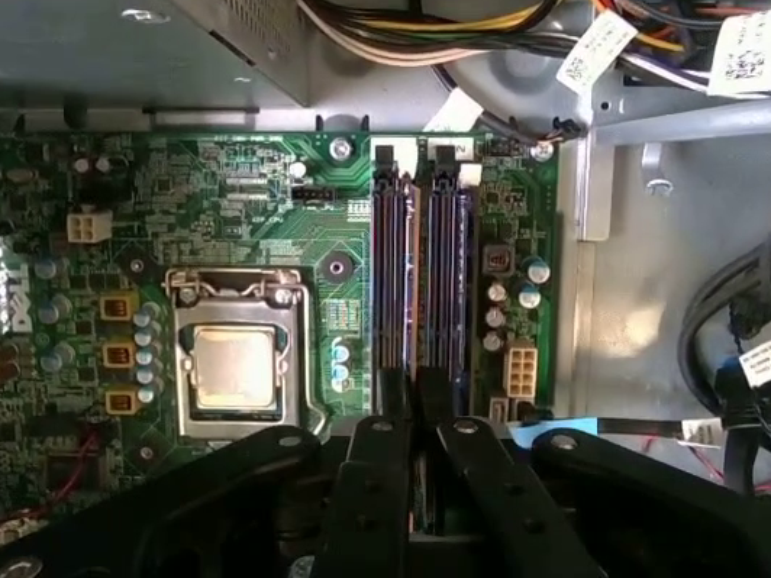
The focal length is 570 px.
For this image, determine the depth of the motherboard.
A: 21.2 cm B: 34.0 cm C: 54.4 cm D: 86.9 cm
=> A
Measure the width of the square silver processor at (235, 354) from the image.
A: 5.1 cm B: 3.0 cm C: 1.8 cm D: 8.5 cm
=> B
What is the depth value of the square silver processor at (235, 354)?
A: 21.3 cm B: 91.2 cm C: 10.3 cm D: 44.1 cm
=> A
